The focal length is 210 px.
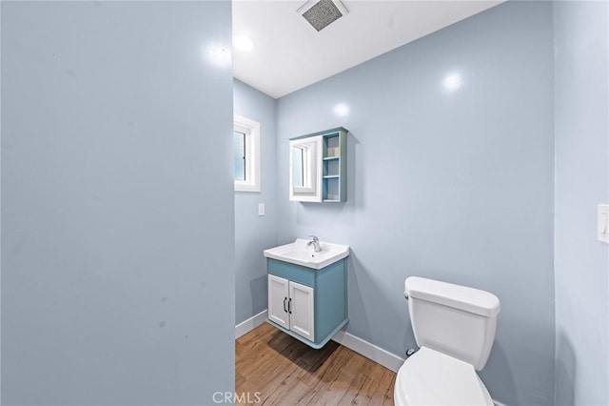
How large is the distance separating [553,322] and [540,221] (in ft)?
1.74

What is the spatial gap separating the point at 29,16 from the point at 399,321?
204 cm

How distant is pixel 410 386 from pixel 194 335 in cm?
106

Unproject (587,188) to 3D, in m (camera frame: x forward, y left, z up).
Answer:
(0.81, -1.08, 0.06)

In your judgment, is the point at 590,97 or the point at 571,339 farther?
the point at 571,339

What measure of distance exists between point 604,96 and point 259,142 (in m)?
2.08

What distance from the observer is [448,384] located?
1.00 m

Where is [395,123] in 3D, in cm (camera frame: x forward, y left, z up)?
(161, -69, 60)

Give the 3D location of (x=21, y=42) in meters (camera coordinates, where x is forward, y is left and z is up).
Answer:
(0.30, 0.40, 0.23)

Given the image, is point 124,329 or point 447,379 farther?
point 447,379

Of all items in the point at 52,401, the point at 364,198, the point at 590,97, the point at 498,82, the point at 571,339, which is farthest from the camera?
the point at 364,198

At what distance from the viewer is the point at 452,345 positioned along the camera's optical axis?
1.18 m

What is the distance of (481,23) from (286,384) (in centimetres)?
264

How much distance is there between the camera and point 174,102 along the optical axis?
462 mm

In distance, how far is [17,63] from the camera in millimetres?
297

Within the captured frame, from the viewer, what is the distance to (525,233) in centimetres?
119

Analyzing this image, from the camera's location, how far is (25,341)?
12.0 inches

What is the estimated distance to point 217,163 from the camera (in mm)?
538

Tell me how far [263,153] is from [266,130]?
0.27 m

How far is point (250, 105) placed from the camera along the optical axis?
2.10 m

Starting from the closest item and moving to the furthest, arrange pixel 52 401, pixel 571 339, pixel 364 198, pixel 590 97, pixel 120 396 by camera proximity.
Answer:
pixel 52 401
pixel 120 396
pixel 590 97
pixel 571 339
pixel 364 198

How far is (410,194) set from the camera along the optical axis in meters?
1.55

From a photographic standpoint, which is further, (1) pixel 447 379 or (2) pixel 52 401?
(1) pixel 447 379
